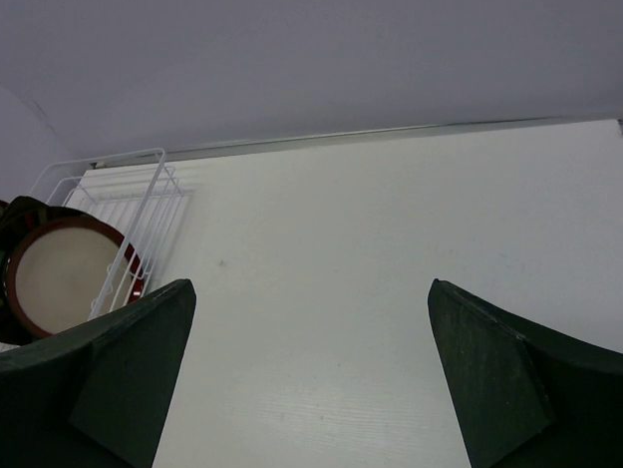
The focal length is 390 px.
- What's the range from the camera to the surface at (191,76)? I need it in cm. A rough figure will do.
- 71 centimetres
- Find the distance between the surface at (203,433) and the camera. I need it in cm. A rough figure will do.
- 52 centimetres
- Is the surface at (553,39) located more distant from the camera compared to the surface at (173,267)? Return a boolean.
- false
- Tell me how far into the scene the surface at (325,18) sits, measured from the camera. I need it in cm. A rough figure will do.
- 57 centimetres
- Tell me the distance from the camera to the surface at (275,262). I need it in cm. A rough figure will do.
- 63 centimetres
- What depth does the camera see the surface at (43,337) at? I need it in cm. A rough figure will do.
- 55 centimetres
